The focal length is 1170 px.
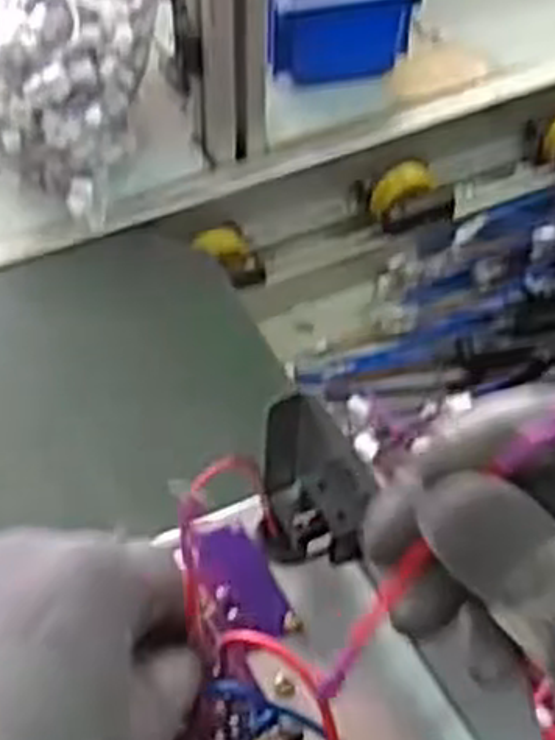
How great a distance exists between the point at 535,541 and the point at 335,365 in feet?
1.622

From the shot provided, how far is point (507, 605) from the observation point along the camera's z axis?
290mm

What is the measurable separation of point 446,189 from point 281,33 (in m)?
0.159

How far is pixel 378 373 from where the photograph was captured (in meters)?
0.772

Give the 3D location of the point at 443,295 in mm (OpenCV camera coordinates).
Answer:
(116, -53, 837)

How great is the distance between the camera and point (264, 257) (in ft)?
2.723

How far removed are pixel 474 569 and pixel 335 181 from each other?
57.6 centimetres

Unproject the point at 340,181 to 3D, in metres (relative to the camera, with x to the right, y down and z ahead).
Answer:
(0.044, -0.134, 0.840)

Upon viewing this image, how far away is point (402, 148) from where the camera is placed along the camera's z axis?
0.844 m

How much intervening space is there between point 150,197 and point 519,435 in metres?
0.522

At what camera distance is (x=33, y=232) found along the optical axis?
0.757 metres

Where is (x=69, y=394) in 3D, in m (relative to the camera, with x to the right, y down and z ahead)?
(-0.124, 0.015, 0.691)

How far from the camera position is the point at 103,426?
67.8 centimetres

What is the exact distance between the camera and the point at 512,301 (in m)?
0.783

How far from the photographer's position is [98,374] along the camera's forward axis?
702mm

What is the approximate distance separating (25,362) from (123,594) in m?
0.403

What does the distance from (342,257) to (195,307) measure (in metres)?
0.145

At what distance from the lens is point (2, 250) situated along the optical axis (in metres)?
0.750
